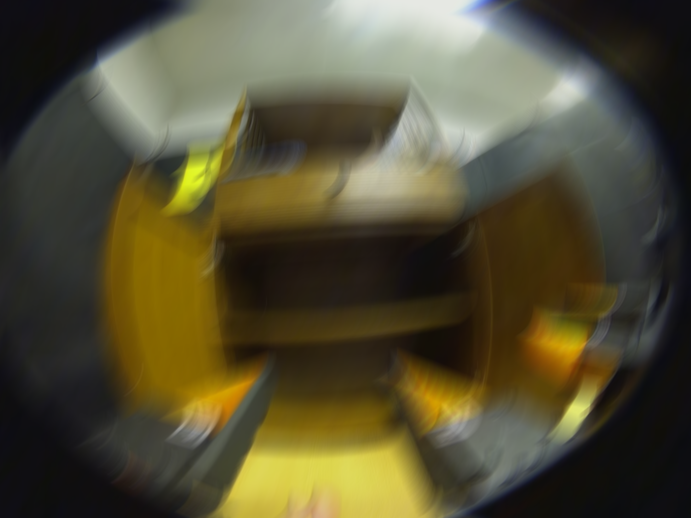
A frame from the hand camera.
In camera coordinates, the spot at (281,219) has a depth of 44.3 centimetres.
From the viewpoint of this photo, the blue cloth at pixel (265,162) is 51.5 centimetres away.
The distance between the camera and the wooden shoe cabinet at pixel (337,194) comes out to 46.6 centimetres.
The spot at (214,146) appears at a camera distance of 95.9 centimetres.
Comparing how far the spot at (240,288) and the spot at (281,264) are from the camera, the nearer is the spot at (240,288).
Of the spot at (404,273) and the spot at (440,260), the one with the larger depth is the spot at (404,273).
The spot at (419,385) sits 11.1 centimetres from the camera.
